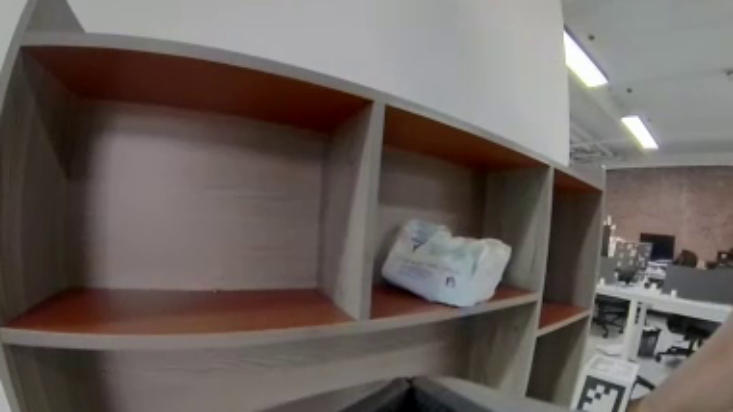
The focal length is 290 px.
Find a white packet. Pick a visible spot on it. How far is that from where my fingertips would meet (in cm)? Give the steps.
Where the fingertips would meet: at (422, 376), depth ≈ 11.0 cm
White packet: at (447, 262), depth ≈ 34.2 cm
Forward = object depth - fingertip depth = 34.2 - 11.0 = 23.2 cm
Right of the fingertips ≈ 4.6 cm
Down from the fingertips ≈ -3.1 cm
Total distance = sqrt(forward^2 + right^2 + down^2) = sqrt(23.2^2 + 4.6^2 + (-3.1)^2) = 23.9 cm
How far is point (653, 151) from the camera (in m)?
3.815
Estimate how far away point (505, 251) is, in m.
0.360
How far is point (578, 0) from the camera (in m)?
1.536
